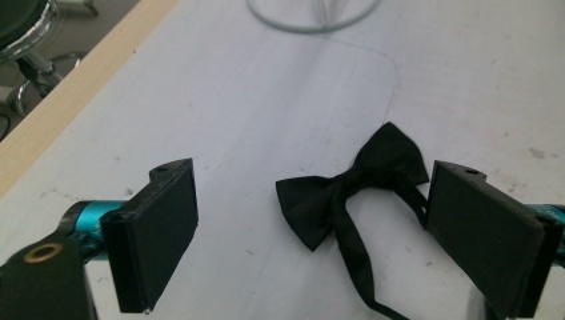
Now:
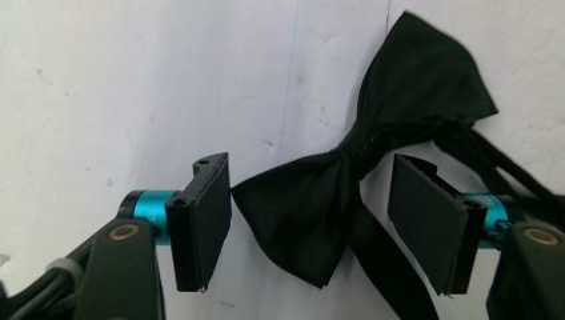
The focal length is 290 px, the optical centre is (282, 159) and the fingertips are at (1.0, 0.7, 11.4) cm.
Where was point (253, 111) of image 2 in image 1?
[298, 151]
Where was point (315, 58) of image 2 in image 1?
[339, 134]
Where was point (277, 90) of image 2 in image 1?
[314, 144]
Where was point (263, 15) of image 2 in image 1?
[317, 107]
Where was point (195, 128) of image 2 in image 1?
[262, 153]
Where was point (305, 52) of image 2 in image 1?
[334, 130]
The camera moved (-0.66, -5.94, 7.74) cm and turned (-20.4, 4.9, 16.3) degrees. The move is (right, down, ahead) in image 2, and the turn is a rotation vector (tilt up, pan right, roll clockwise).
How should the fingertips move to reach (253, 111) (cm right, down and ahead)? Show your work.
Match in image 1: (298, 151)
Lens distortion: small
Without the rotation = (298, 151) rotated by (20.4, -4.9, -16.3) degrees = (255, 42)
Disparity in y = 42 − 111 = -69 px
Pixels from centre = 42 − 159 = -117 px
Depth = (focal length × move down − pixels from centre × move ahead) / disparity = (290 × (-5.94) − (-117) × 7.74) / (-69) = (-1722.6 − (-905.58)) / (-69) = -817.02 / (-69) = 11.8 cm
Right of the camera = (x − centre x) × depth / focal length = (253 − 282) × 11.8 / 290 = -1.2 cm
Down from the camera = (y − centre y) × depth / focal length = (111 − 159) × 11.8 / 290 = -2.0 cm
Offset = (right, down, depth) − fingertips = (-1.2, -2.0, 11.8) − (1.0, 0.7, 11.4) = (-2.2, -2.7, 0.4) cm
If I closed now, would that point be between the fingertips? no
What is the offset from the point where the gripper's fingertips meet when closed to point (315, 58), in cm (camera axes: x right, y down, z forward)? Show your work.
Match in image 1: (339, 134)
Lens distortion: small
Without the rotation = (339, 134) rotated by (20.4, -4.9, -16.3) degrees = (293, 11)
Disparity in y = 11 − 58 = -47 px
Pixels from centre = 11 − 159 = -148 px
Depth = (focal length × move down − pixels from centre × move ahead) / disparity = (290 × (-5.94) − (-148) × 7.74) / (-47) = (-1722.6 − (-1145.52)) / (-47) = -577.08 / (-47) = 12.3 cm
Right of the camera = (x − centre x) × depth / focal length = (315 − 282) × 12.3 / 290 = 1.4 cm
Down from the camera = (y − centre y) × depth / focal length = (58 − 159) × 12.3 / 290 = -4.3 cm
Offset = (right, down, depth) − fingertips = (1.4, -4.3, 12.3) − (1.0, 0.7, 11.4) = (0.4, -5.0, 0.9) cm
If I closed now, would that point be between the fingertips? no
